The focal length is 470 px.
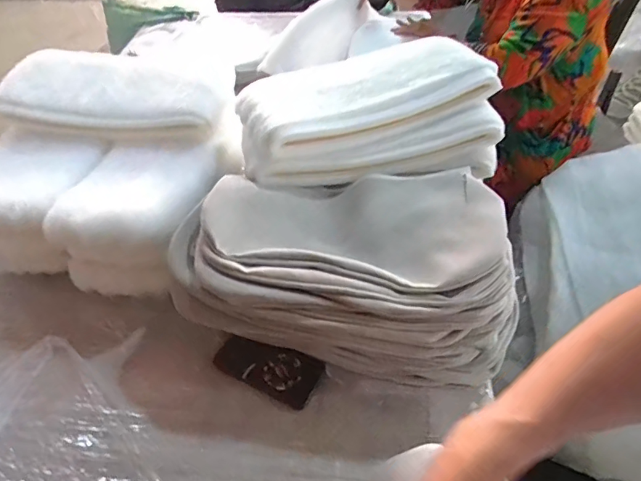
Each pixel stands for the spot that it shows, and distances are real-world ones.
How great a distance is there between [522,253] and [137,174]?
936 millimetres

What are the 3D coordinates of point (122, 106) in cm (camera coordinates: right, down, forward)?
(-38.5, -26.0, 91.7)

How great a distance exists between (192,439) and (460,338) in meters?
0.394

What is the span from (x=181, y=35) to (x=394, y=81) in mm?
909

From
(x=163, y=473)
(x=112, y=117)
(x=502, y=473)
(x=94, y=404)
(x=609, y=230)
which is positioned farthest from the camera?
(x=609, y=230)

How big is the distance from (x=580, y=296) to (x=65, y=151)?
1.103 m

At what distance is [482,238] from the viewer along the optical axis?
0.641 meters

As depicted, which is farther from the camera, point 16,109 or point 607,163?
point 607,163

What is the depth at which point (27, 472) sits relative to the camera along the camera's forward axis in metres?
0.640

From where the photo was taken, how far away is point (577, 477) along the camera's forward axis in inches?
47.57

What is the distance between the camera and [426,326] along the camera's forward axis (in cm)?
60.1

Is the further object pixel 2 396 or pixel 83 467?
pixel 2 396

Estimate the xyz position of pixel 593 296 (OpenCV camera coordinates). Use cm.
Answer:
(58.5, 11.9, 100.6)

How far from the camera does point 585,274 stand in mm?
1024

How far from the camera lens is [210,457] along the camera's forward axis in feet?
2.094

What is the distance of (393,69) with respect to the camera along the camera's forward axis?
87.9 centimetres

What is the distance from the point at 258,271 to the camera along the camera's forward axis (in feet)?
2.101

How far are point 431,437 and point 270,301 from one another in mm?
298

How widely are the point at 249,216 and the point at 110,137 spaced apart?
1.224 ft

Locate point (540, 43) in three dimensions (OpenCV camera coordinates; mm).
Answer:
(514, -459, 1096)

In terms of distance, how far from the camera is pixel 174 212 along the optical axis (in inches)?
29.21

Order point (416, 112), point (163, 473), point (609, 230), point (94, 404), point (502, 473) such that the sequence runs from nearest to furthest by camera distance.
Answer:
point (502, 473)
point (163, 473)
point (94, 404)
point (416, 112)
point (609, 230)

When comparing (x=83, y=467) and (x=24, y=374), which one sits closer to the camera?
(x=83, y=467)
